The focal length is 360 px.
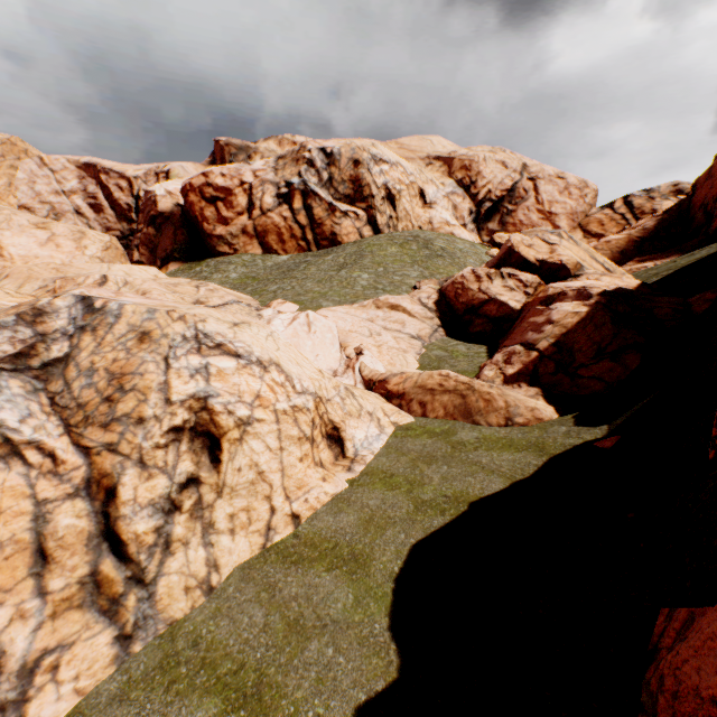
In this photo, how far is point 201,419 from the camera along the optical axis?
29.8 feet

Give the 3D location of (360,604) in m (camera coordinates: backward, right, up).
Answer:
(-7.55, 0.04, -5.18)

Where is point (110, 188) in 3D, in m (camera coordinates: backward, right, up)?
(-60.47, -41.86, 28.63)

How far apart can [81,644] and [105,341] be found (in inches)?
259

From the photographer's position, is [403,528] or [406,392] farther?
[406,392]

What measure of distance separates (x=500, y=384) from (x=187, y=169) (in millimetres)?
66625

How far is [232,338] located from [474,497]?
27.0 ft

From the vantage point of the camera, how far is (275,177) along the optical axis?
47.5 meters

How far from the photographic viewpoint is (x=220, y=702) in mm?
6293

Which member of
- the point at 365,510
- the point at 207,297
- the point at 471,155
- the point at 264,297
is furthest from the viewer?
the point at 471,155

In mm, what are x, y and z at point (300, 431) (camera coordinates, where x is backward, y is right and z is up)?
(-10648, -1714, -2180)

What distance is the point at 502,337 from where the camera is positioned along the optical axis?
72.9 ft

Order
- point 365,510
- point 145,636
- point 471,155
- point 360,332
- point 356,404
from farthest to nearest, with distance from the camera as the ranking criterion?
point 471,155, point 360,332, point 356,404, point 365,510, point 145,636

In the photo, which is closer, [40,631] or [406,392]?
[40,631]

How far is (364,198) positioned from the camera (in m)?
48.1

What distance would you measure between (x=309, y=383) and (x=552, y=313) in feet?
41.7

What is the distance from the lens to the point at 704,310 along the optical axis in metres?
14.4

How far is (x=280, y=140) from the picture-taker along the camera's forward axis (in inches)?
2591

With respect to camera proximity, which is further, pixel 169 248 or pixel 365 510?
pixel 169 248

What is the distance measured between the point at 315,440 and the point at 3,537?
7.08 meters

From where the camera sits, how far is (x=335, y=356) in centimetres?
1786

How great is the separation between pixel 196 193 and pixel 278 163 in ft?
38.3

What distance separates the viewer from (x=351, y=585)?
799 centimetres
